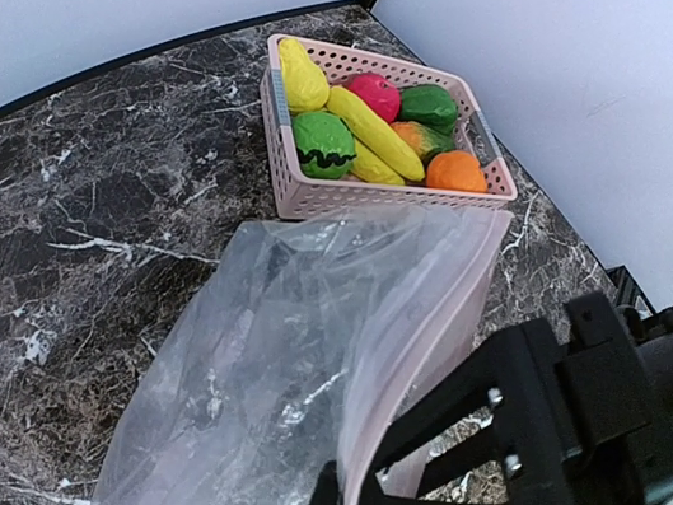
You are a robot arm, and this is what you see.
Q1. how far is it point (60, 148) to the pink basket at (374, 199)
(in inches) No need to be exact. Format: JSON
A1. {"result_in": 13}

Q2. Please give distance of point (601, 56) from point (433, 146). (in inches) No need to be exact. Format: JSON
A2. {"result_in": 14}

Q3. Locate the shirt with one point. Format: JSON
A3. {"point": null}

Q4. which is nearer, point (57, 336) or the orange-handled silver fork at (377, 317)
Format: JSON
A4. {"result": null}

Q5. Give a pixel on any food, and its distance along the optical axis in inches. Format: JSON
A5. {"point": [374, 129], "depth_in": 19}

